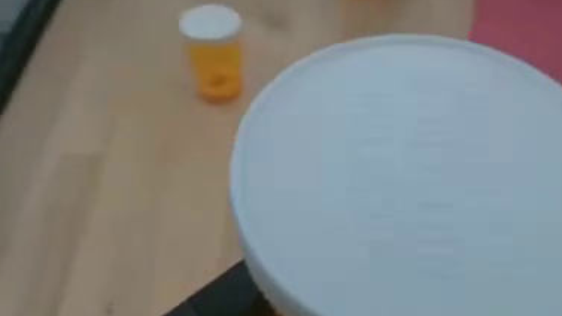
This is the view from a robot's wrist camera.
| the pill bottle seen at <210, 23> vs the white cap seen at <433, 191> farther | The pill bottle |
| the pill bottle seen at <210, 23> measured length | 3 in |
